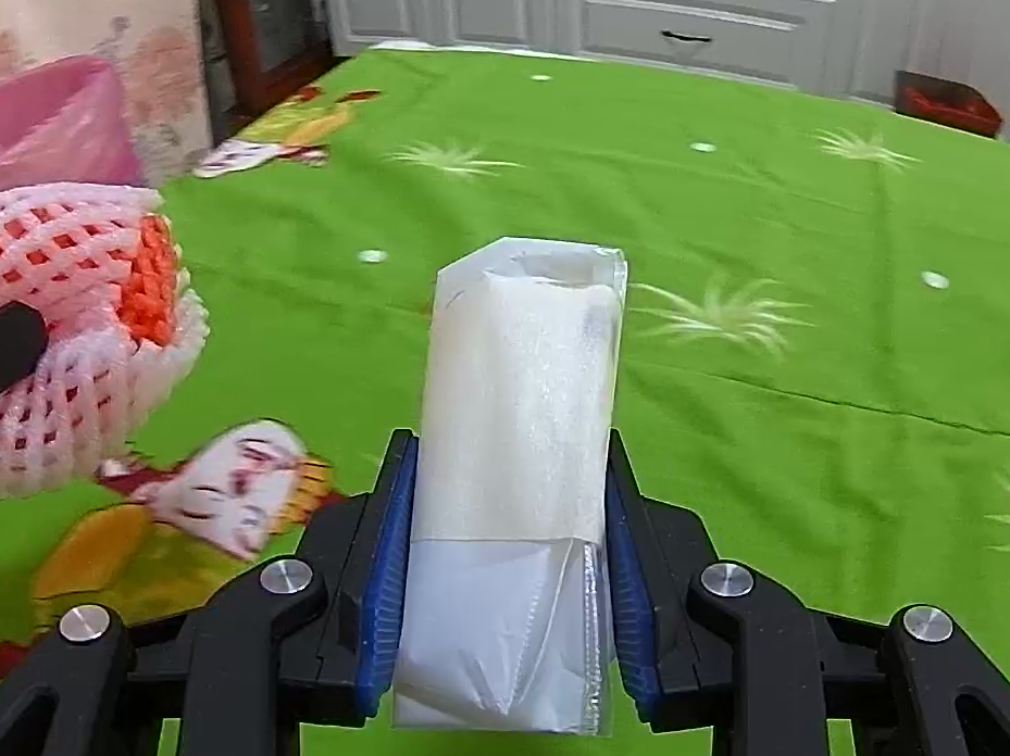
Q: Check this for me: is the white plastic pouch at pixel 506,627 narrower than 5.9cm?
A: Yes
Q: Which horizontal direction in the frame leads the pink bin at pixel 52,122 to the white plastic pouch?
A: Right
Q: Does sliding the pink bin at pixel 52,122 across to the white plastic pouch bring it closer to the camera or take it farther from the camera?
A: Closer
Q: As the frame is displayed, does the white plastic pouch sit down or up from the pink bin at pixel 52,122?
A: Down
